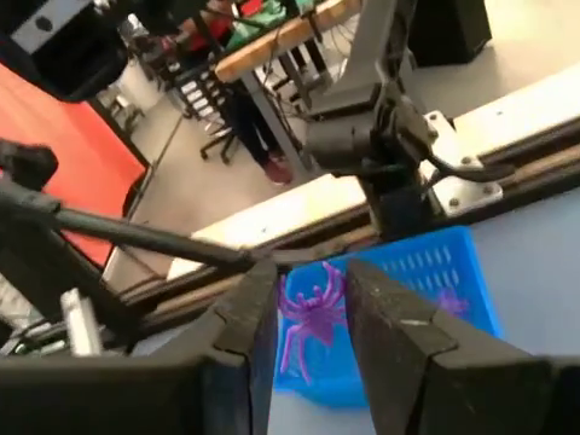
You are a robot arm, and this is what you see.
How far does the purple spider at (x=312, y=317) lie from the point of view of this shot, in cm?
I'd say 35.4 centimeters.
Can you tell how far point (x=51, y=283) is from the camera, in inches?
17.4 inches or so.
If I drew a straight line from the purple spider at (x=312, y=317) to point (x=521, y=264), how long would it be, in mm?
approx 183 millimeters
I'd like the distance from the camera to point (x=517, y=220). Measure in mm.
About 376 millimeters.
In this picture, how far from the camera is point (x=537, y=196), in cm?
Roughly 38.0 centimeters from the viewpoint.
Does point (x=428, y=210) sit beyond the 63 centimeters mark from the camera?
No.
